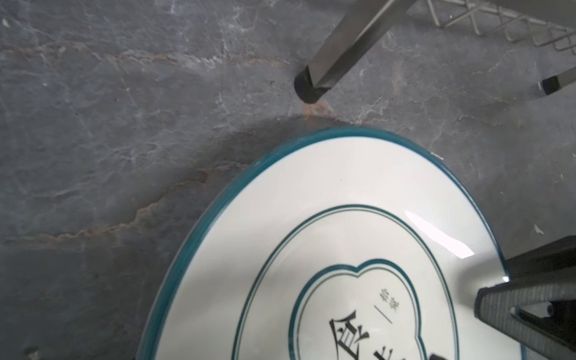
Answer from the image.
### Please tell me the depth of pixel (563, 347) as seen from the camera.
Roughly 137 mm from the viewpoint.

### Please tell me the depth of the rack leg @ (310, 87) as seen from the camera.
Roughly 149 mm from the viewpoint.

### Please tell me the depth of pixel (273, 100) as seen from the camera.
Roughly 148 mm from the viewpoint.

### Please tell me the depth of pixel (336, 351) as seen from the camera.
Roughly 125 mm from the viewpoint.

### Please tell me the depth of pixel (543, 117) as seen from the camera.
Roughly 297 mm from the viewpoint.

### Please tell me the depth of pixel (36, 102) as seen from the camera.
Roughly 102 mm from the viewpoint.

